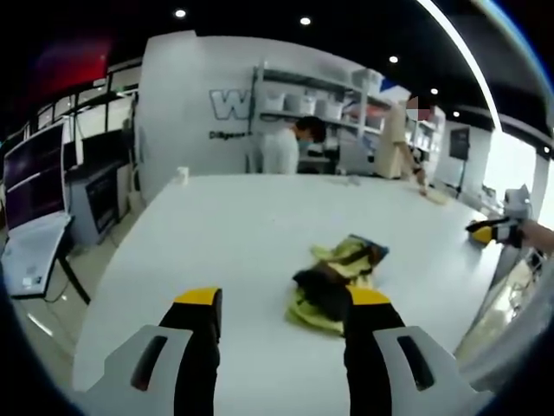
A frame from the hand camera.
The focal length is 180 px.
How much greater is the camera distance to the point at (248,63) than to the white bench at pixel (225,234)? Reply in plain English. 1.52 m, approximately.
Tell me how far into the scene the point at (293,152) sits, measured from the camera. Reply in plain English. It's roughly 1.34 m from the lens.
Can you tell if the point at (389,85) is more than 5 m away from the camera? No.
